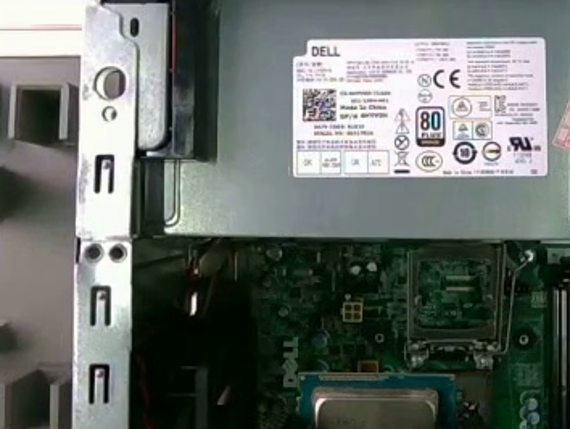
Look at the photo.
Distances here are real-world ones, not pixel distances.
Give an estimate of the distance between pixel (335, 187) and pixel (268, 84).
38 millimetres
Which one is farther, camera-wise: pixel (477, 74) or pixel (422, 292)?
Pixel (422, 292)
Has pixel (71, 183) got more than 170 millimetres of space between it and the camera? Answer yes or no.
Yes
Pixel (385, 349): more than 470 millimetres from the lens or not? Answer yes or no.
No
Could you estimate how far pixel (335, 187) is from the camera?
194 millimetres
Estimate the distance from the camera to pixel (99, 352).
188 millimetres
